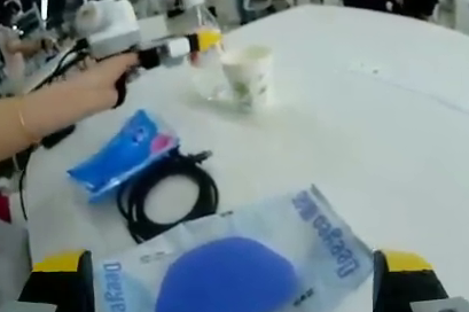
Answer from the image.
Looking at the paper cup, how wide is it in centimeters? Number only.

6.0

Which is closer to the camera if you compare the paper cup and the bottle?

paper cup

